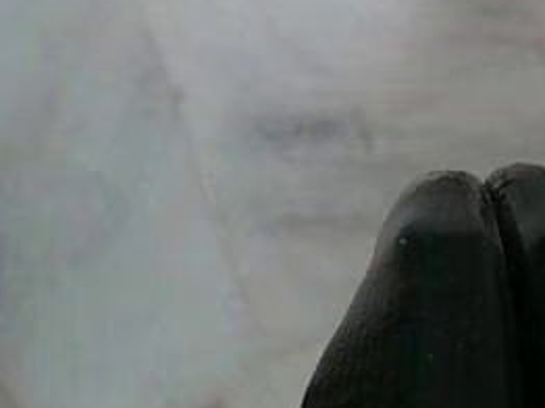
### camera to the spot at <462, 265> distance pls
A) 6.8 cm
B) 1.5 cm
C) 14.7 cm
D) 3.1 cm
A

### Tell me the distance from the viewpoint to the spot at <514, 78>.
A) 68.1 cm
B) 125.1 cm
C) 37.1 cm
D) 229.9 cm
A

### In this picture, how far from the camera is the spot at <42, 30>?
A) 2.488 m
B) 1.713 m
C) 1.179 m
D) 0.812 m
D

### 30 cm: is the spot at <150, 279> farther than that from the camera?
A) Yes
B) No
A

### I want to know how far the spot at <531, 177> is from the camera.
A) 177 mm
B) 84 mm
B

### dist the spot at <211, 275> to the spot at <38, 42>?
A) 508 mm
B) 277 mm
B

